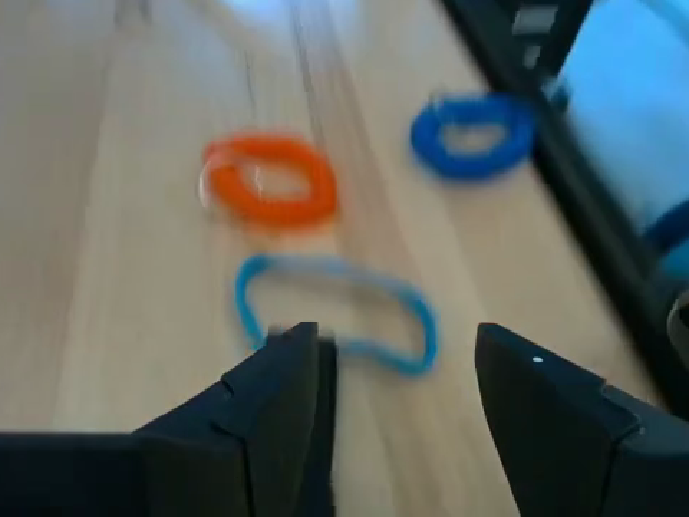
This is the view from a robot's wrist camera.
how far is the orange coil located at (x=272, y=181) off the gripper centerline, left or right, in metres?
It comes to 0.044 metres to the left.
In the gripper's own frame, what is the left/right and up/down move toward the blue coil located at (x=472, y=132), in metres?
Move 0.045 metres to the right and 0.039 metres up.
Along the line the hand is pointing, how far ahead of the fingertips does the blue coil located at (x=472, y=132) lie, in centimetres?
About 12.8 centimetres.
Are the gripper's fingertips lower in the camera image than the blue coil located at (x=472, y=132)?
Yes.
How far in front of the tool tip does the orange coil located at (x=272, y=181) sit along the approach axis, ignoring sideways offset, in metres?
0.096 metres in the pointing direction.
